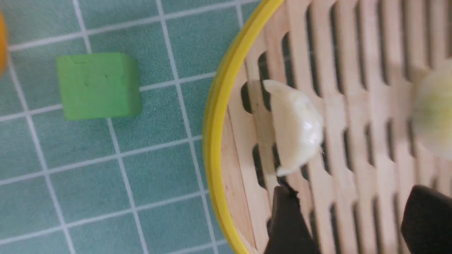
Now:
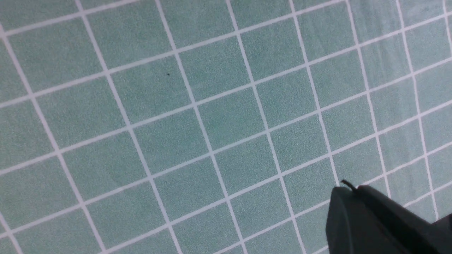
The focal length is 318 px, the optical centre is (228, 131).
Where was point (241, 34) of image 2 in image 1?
out of view
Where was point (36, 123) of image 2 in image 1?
out of view
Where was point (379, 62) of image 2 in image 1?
out of view
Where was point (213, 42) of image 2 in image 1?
out of view
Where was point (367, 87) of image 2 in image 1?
out of view
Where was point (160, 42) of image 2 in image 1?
out of view
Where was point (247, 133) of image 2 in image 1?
out of view
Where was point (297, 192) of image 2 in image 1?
out of view
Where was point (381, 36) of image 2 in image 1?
out of view
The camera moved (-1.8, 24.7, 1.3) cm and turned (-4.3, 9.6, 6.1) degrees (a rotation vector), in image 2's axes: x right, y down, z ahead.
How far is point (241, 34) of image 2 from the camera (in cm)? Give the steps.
Match in image 1: out of view, so can't triangulate
Depth by eye ≈ 24.6 cm
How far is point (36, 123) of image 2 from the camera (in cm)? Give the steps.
Match in image 1: out of view, so can't triangulate
Depth by eye ≈ 21.1 cm
